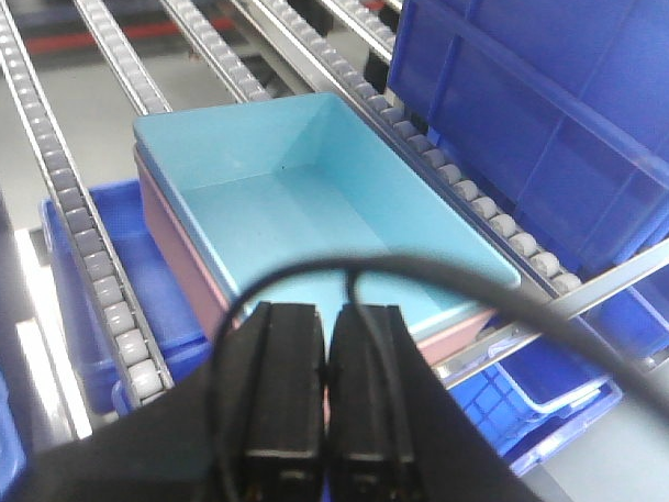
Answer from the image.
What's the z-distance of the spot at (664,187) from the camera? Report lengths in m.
0.520 m

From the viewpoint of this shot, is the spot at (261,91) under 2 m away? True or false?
True

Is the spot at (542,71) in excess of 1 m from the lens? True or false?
False

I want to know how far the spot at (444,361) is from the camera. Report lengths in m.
0.503 m

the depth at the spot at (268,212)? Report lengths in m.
0.602 m

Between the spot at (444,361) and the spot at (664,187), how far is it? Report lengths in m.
0.265 m

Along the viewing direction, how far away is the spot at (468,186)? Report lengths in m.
0.701 m

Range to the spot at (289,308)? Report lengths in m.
0.115 m

